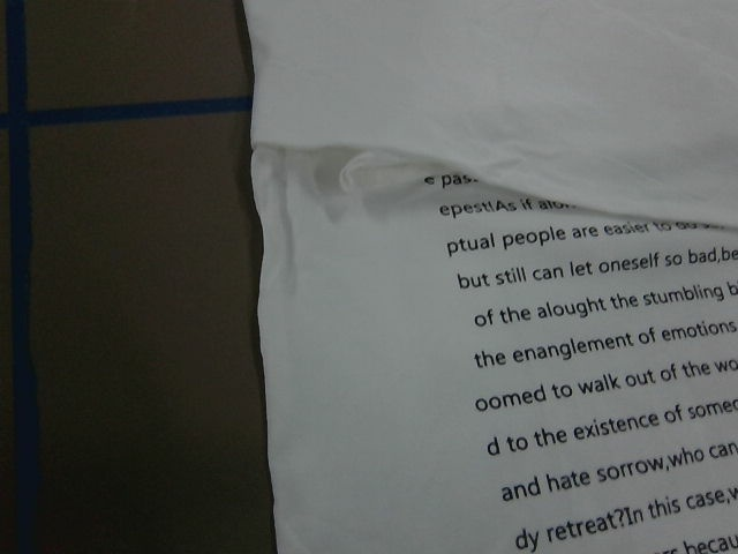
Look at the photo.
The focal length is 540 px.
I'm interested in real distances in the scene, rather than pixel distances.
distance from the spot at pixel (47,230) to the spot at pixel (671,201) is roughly 14 inches
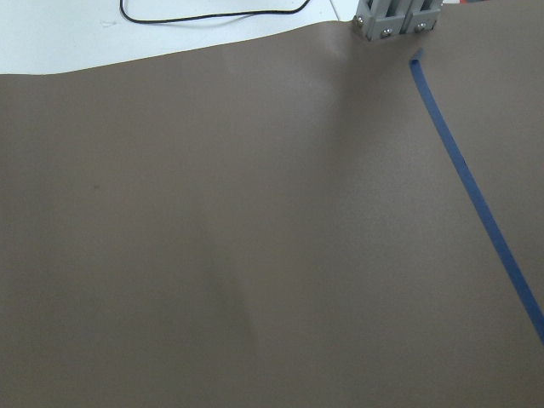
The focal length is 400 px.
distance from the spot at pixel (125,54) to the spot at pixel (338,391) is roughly 17 inches
